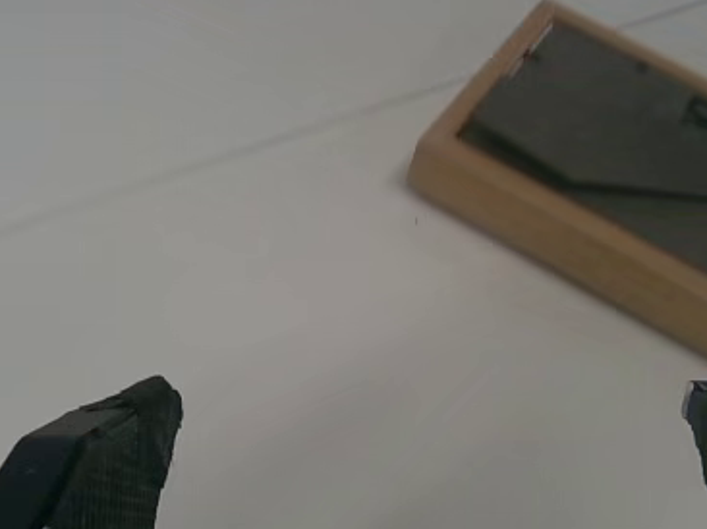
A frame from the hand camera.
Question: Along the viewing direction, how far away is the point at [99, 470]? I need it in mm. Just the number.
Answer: 76

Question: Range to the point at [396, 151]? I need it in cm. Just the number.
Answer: 28.8

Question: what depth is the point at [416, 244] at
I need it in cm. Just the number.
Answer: 26.1

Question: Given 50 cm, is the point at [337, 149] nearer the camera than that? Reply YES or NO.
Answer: YES.

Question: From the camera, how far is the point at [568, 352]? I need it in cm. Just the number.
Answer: 24.0

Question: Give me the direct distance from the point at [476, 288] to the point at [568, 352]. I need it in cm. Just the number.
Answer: 3.6

